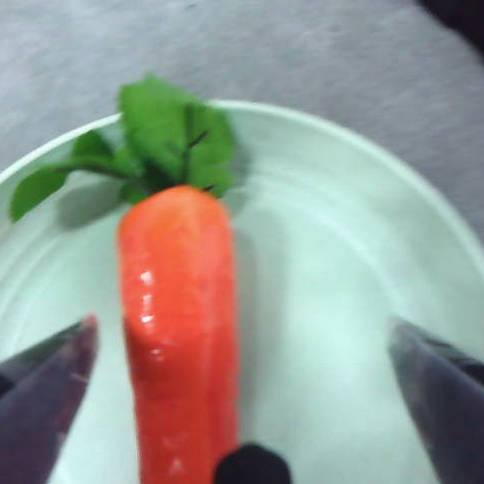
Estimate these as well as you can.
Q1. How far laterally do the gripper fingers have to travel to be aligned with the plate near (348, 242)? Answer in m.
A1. 0.042 meters right

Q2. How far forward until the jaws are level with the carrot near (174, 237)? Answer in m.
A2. 0.014 meters

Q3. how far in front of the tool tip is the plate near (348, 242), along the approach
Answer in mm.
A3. 57 millimeters

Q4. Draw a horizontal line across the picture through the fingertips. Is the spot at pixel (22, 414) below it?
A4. Yes

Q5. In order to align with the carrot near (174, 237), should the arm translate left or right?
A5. Left

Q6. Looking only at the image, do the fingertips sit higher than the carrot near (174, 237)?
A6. No

